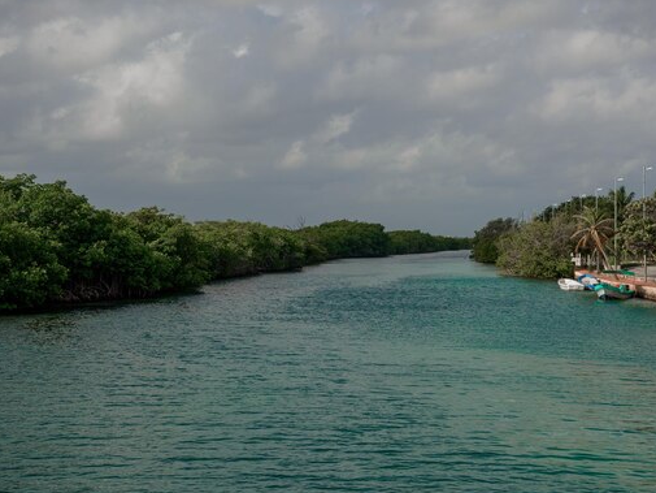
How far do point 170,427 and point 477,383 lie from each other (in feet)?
38.6

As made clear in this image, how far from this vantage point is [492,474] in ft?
59.7

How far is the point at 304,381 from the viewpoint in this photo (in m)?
29.8

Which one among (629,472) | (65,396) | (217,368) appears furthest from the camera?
(217,368)

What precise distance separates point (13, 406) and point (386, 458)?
12.6 m

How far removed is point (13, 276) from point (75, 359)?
2158 centimetres

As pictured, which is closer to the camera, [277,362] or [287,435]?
[287,435]

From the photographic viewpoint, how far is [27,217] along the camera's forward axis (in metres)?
64.9

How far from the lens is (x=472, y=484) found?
17483mm

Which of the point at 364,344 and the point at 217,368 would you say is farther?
the point at 364,344

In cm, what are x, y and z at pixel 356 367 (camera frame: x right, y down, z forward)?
(116, 488, 3336)

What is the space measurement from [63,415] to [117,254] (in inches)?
1886

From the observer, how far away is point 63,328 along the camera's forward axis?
1872 inches

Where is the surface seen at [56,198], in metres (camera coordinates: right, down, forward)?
(-21.65, -3.83, 66.21)

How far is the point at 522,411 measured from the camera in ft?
80.2

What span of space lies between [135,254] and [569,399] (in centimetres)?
5287

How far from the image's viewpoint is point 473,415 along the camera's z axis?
24013 millimetres

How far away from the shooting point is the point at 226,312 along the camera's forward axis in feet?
196

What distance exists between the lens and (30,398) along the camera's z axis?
2670 centimetres

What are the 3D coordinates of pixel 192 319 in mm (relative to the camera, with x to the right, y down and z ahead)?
(-8912, 4802, 54636)

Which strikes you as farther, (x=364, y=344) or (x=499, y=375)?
(x=364, y=344)

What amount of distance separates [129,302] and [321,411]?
47670mm

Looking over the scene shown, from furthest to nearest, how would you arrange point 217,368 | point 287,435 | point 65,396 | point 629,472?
point 217,368 → point 65,396 → point 287,435 → point 629,472
